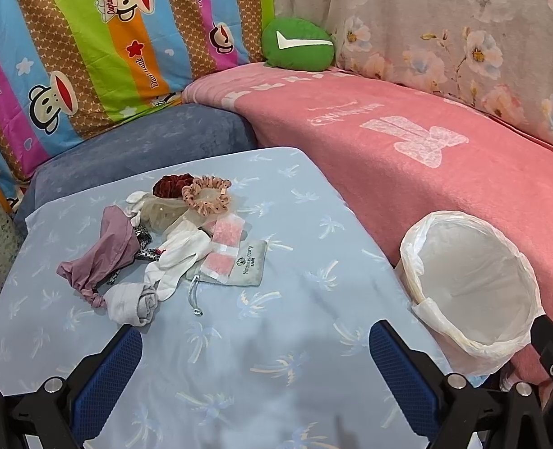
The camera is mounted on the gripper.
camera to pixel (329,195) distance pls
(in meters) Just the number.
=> 0.470
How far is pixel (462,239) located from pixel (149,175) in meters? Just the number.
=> 0.641
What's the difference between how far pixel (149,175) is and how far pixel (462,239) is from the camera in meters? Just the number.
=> 0.162
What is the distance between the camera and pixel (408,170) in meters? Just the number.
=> 0.475
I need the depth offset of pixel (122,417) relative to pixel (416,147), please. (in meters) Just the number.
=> -0.319
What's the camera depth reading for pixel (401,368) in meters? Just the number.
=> 0.081
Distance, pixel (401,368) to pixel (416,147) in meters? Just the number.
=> 0.550
